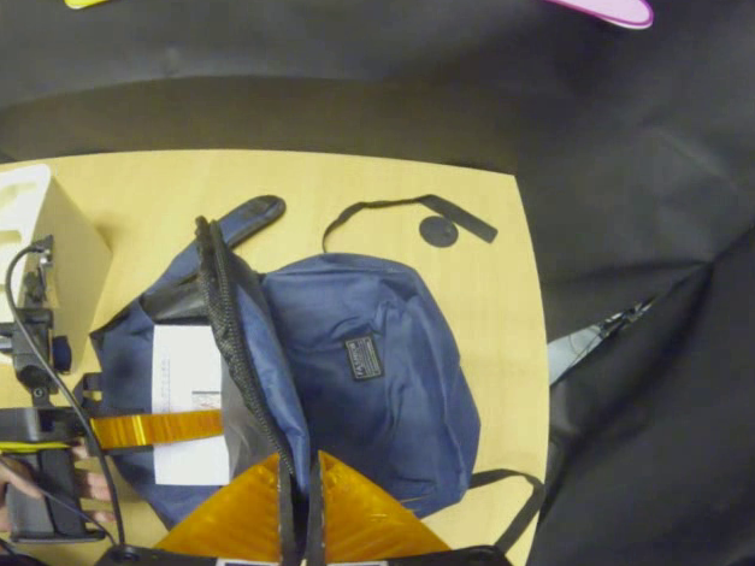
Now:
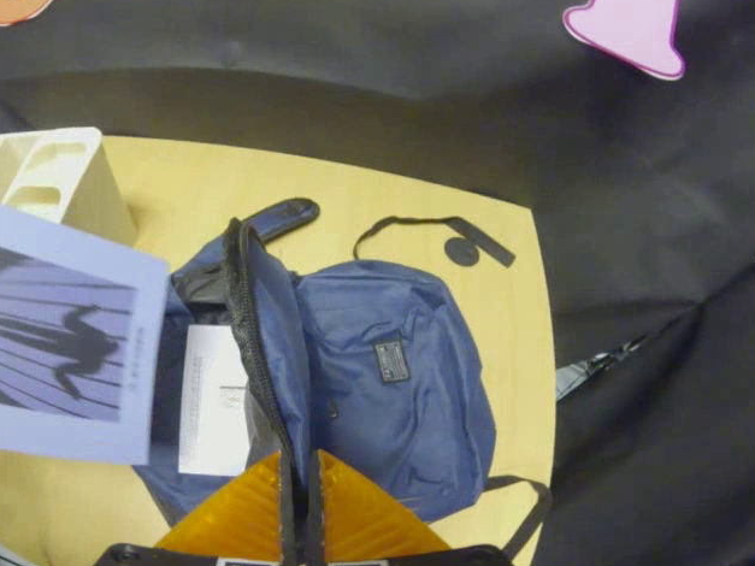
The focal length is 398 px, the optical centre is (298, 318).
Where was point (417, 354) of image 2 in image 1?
[389, 349]
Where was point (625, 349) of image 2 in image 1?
[637, 310]
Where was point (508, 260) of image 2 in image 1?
[490, 235]
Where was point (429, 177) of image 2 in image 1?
[400, 155]
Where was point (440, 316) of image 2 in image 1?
[411, 307]
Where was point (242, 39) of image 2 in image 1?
[176, 45]
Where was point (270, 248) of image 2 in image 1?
[238, 251]
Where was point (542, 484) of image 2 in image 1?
[535, 476]
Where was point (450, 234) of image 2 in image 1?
[426, 213]
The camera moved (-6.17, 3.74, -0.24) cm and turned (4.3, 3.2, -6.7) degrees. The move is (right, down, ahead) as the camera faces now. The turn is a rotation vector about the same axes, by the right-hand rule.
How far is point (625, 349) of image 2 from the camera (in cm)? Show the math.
Match in image 1: (637, 310)
Lens distortion: too large to triangulate
Estimated depth ≈ 76.5 cm
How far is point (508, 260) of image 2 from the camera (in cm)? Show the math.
Match in image 1: (490, 235)
Lens distortion: too large to triangulate
Estimated depth ≈ 54.9 cm
